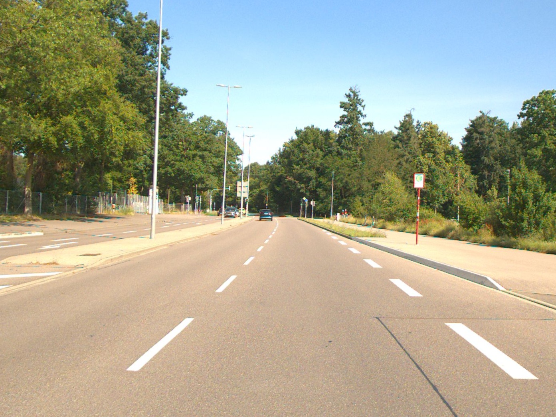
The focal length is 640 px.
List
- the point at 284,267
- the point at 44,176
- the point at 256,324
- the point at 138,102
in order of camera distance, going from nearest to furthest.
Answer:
the point at 256,324 → the point at 284,267 → the point at 138,102 → the point at 44,176

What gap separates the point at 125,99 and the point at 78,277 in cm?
4505

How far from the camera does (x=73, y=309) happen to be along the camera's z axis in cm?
1014

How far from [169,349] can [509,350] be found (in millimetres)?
3861

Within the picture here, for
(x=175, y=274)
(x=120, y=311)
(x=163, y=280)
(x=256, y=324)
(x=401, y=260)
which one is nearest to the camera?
(x=256, y=324)

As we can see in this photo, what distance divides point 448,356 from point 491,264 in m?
12.2

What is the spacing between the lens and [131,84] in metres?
56.6

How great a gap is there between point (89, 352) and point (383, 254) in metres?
17.7

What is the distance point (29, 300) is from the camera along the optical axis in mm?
10988

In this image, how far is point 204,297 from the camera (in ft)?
37.5

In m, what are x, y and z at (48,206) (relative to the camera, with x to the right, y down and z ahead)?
(-21.33, -0.14, 61.92)

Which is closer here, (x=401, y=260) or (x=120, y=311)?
(x=120, y=311)

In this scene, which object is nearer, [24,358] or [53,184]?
[24,358]

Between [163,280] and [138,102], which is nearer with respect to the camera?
[163,280]

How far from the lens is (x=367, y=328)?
28.2 ft

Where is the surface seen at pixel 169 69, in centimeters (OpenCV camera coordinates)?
(-1000, -1228, 6064)

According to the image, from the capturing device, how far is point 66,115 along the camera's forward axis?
5007 centimetres

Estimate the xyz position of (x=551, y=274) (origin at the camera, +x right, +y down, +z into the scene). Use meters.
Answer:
(6.81, 1.56, 15.60)

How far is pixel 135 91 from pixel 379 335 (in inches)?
2040

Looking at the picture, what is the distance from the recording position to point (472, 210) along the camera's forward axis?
39.6 metres

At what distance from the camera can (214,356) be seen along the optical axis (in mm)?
6796

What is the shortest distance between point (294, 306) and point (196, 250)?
14127mm

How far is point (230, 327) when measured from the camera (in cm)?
859
